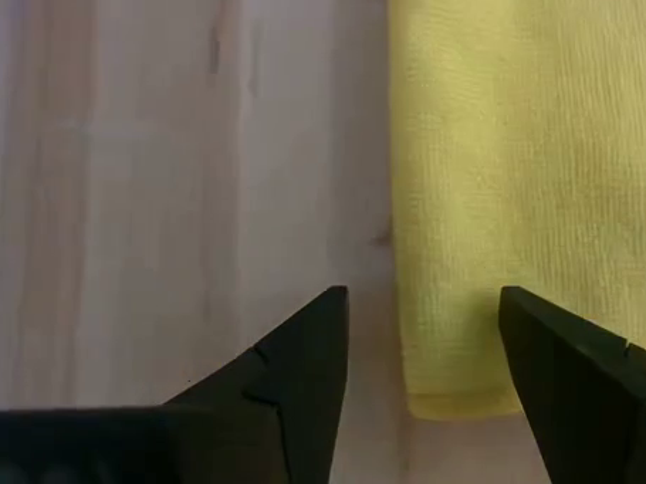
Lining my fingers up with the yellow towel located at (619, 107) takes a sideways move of 0.051 meters to the right.
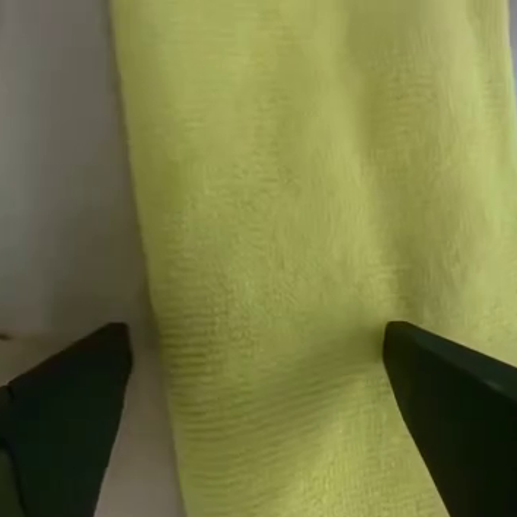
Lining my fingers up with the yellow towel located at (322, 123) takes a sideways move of 0.013 meters to the right.
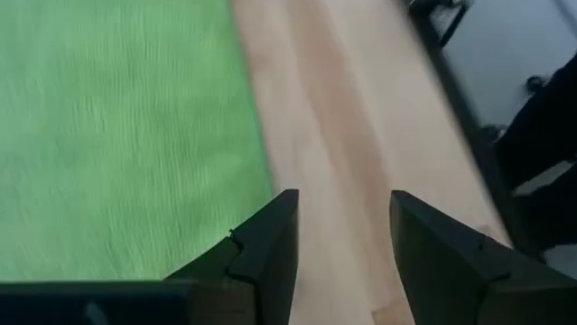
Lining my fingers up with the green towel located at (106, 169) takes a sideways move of 0.114 meters to the left.
